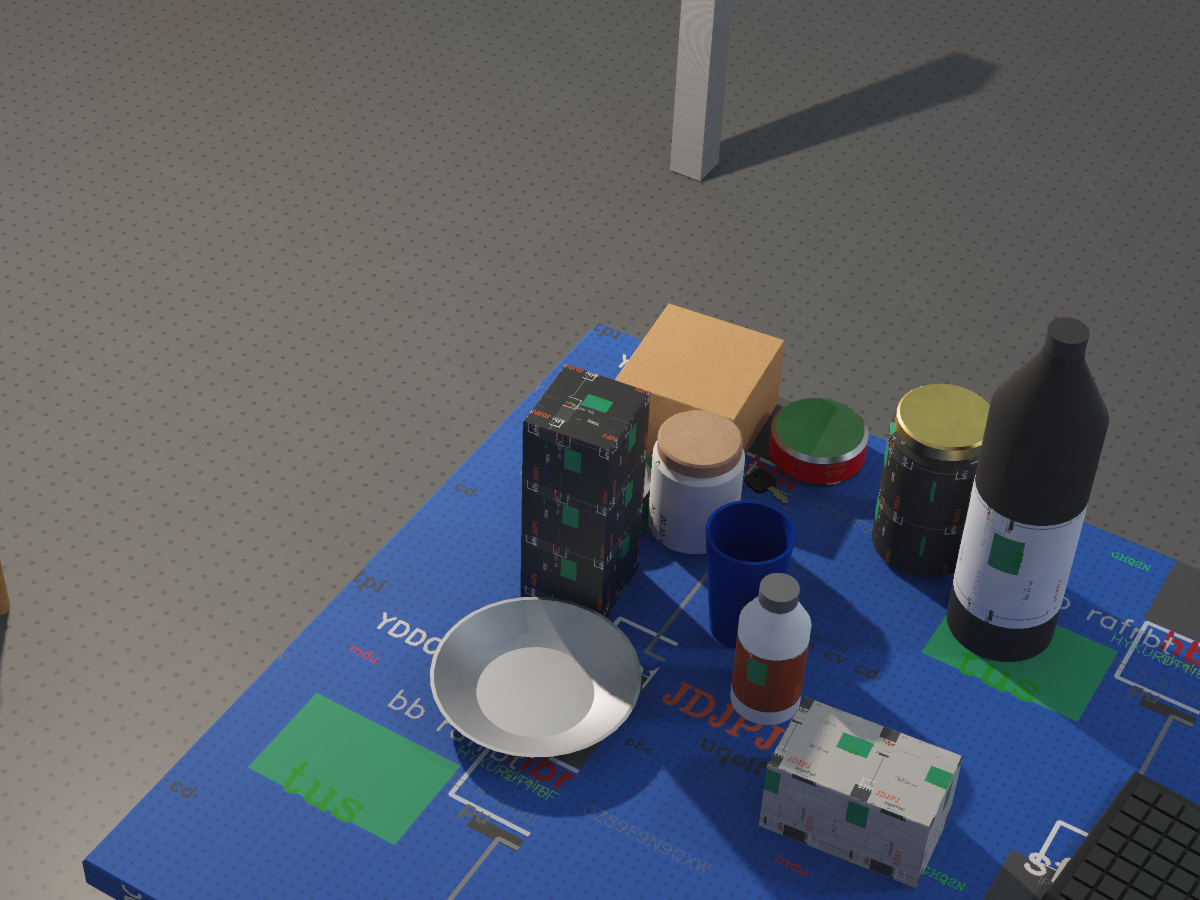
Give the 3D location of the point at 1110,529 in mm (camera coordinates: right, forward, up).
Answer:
(678, 2917, -106)

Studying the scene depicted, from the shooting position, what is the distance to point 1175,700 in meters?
1.744

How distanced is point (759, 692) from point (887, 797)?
0.156 metres

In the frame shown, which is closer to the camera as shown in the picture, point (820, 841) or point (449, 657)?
point (820, 841)

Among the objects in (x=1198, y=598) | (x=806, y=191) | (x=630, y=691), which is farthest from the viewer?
(x=806, y=191)

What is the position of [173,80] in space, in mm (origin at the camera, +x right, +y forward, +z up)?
(-701, 3608, 607)

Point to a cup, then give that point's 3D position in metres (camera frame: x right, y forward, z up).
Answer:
(729, 553), at (0.104, 1.762, -0.083)

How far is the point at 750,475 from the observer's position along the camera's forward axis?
191.1cm

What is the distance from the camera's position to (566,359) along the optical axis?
2.020 metres

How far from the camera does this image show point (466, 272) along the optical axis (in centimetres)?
326.7

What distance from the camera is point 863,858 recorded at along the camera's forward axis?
1.607 meters

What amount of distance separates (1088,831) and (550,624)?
1.465 feet

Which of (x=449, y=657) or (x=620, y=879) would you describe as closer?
(x=620, y=879)

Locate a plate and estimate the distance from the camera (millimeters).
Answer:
(535, 677), 1733 millimeters

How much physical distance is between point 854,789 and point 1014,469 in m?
0.268

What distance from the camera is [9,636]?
271.2 centimetres

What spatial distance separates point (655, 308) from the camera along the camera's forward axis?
10.568 feet

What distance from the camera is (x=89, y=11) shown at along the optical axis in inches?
147.69

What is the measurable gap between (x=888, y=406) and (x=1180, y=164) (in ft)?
2.631
